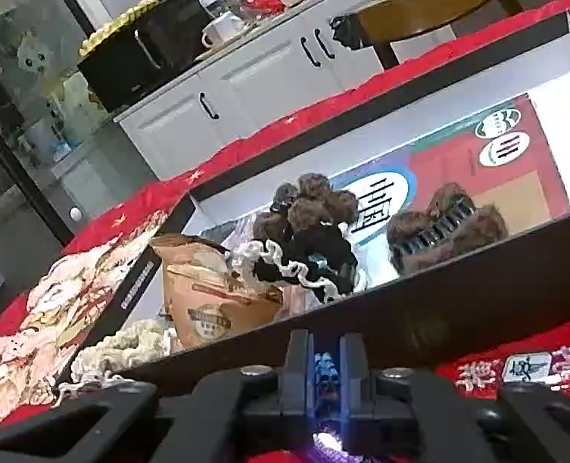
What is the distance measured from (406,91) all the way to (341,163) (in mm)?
67

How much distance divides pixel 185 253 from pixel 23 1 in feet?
7.386

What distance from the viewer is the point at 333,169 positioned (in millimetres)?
391

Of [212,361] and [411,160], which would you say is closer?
[212,361]

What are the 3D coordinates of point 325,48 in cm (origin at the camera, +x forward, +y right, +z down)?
(175.4, 12.5, -59.1)

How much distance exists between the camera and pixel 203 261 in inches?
13.41

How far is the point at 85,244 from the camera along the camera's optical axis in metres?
0.692

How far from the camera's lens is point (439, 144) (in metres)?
0.330

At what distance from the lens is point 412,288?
0.180 metres

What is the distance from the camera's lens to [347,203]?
309 mm

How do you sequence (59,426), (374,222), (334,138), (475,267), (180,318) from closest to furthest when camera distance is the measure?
(59,426)
(475,267)
(180,318)
(374,222)
(334,138)

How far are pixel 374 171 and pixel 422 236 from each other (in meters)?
0.145

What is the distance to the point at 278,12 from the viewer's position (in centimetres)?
185.4

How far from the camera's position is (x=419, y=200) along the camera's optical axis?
29.4cm

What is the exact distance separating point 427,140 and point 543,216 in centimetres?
13.7

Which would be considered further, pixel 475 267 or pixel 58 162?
pixel 58 162

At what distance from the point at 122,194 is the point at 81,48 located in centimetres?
63.1

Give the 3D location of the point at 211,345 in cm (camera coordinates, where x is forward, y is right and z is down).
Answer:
(21.9, -2.9, 4.5)

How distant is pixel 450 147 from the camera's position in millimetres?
320

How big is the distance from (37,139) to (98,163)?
29.3 centimetres

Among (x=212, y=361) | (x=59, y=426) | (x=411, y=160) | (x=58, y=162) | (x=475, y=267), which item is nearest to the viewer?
(x=59, y=426)

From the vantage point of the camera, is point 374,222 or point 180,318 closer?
point 180,318

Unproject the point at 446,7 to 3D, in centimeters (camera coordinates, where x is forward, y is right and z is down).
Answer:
(99.8, 30.7, -43.1)
